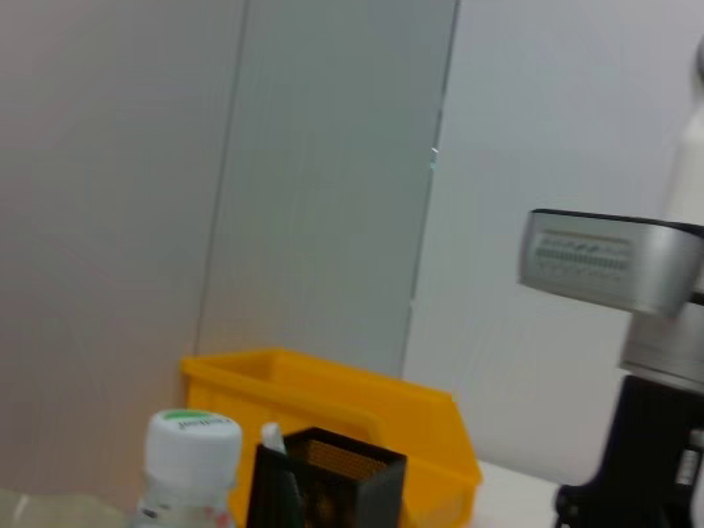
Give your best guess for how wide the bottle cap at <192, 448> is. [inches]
1.2 inches
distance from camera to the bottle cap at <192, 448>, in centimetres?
25.5 centimetres
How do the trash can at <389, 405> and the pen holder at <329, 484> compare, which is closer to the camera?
The pen holder
